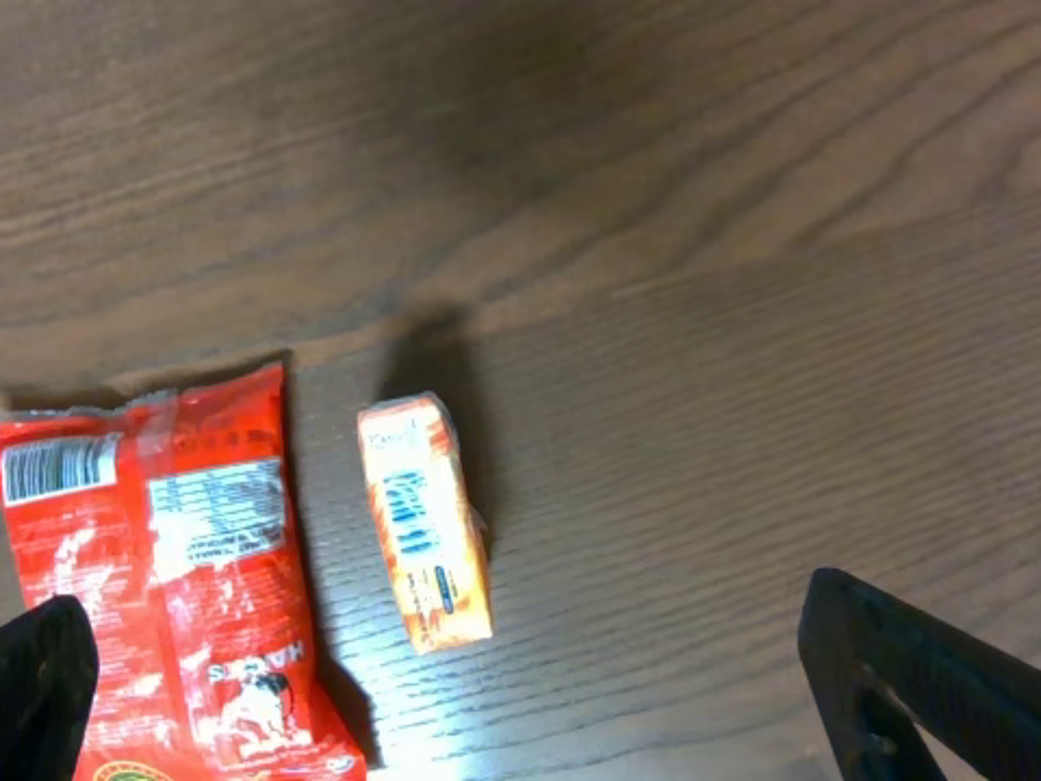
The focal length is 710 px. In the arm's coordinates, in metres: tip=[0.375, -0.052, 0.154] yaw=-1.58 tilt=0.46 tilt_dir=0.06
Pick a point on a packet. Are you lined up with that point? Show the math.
Packet: pixel (419, 506)
Going straight down, the gripper lands at: (444, 517)
Offset right in the image ≈ -0.007 m
Offset up in the image ≈ 0.004 m
Image right, in the arm's axes = (cos(yaw), sin(yaw)) = (cos(-1.58), sin(-1.58)) = (-0.009, -1.000)
Image up, in the arm's axes = (-sin(yaw), cos(yaw)) = (1.000, -0.009)
Move = offset right * image right + offset up * image up = -0.007 * (-0.009, -1.000) + 0.004 * (1.000, -0.009) = (0.004, 0.007) m
New position = tip + move = (0.375, -0.052) + (0.004, 0.007) = (0.379, -0.045) m
Distance to move = sqrt(0.004^2 + 0.007^2) = 0.008 m
Lined up (within 0.02 m)? 0.008 < 0.02, so yes
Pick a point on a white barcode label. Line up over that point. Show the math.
White barcode label: pixel (53, 467)
Going straight down, the gripper lands at: (444, 517)
Offset right in the image ≈ -0.131 m
Offset up in the image ≈ 0.012 m
Image right, in the arm's axes = (cos(yaw), sin(yaw)) = (cos(-1.58), sin(-1.58)) = (-0.009, -1.000)
Image up, in the arm's axes = (-sin(yaw), cos(yaw)) = (1.000, -0.009)
Move = offset right * image right + offset up * image up = -0.131 * (-0.009, -1.000) + 0.012 * (1.000, -0.009) = (0.013, 0.131) m
New position = tip + move = (0.375, -0.052) + (0.013, 0.131) = (0.388, 0.079) m
Distance to move = sqrt(0.013^2 + 0.131^2) = 0.132 m
Already lined up (within 0.02 m)? 0.132 >= 0.02, so no
